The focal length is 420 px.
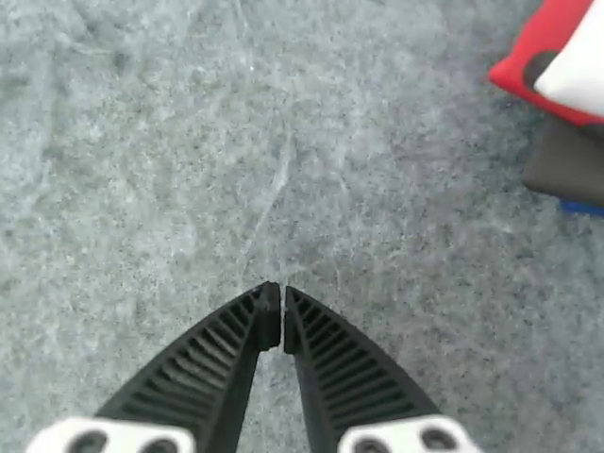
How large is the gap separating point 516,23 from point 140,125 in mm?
132

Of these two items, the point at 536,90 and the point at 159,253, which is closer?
the point at 536,90

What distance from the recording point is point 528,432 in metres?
0.130

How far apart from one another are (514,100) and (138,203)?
5.10 inches

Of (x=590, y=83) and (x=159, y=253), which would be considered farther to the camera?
(x=159, y=253)

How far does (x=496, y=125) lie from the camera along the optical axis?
0.140 metres

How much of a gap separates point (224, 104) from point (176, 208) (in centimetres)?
3.9

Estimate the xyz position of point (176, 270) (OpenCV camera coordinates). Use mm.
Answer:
(-44, 14, 141)

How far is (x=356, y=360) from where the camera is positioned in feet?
0.325

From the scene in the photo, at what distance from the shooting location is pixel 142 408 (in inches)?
3.21

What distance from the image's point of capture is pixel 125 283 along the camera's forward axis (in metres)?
0.142

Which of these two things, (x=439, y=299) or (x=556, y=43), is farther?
(x=439, y=299)

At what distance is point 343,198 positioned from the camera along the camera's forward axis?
14.0cm

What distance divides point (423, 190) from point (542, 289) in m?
0.048

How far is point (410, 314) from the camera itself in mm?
135

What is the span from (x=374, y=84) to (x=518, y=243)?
70 millimetres

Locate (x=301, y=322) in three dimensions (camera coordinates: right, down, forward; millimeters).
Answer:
(-3, 25, 113)

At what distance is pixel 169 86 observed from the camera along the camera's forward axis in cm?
14.8

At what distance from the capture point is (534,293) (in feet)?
0.438

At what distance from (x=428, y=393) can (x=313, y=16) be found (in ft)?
0.427

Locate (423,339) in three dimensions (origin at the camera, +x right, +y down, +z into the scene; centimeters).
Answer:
(3.5, 3.5, 13.4)
